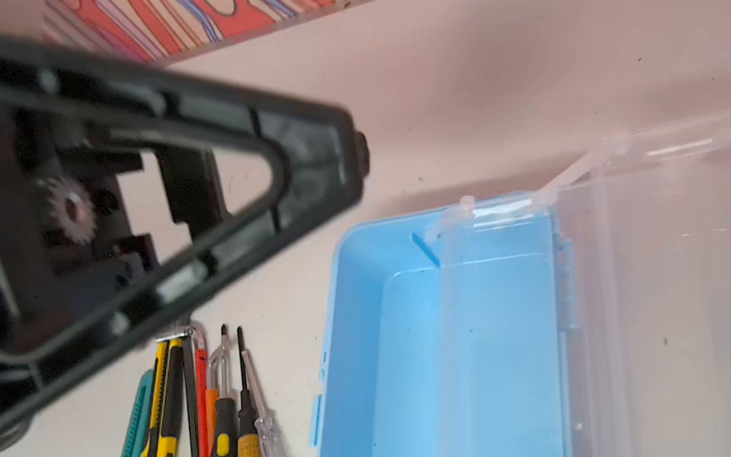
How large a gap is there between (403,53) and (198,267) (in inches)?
18.72

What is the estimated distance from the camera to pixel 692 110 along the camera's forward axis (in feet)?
1.167

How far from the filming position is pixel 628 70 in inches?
15.43

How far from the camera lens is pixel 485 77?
458mm

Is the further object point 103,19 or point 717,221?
point 103,19

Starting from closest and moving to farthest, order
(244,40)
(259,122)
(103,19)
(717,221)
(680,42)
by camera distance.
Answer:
(259,122) → (717,221) → (680,42) → (244,40) → (103,19)

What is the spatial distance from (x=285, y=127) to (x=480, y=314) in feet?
0.995

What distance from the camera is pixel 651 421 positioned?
0.928 feet

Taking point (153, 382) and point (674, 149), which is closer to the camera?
point (674, 149)

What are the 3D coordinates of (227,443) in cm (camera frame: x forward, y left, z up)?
(40.3, 12.0, -17.6)

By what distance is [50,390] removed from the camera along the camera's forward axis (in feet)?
0.256

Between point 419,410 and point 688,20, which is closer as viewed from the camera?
point 419,410

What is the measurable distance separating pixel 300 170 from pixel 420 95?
42.0 centimetres

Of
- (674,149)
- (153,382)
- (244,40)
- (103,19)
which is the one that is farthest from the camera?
(103,19)

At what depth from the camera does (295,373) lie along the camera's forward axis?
0.423 meters

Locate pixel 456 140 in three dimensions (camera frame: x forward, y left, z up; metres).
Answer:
(0.443, -0.079, 0.071)

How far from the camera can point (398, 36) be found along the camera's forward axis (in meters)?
0.537

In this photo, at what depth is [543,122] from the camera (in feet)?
1.340

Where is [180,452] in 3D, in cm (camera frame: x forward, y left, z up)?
(44.9, 18.0, -20.5)

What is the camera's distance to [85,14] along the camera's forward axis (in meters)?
0.781

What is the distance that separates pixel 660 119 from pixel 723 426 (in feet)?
0.663

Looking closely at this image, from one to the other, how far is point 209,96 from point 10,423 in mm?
60

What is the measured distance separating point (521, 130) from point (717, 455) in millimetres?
256
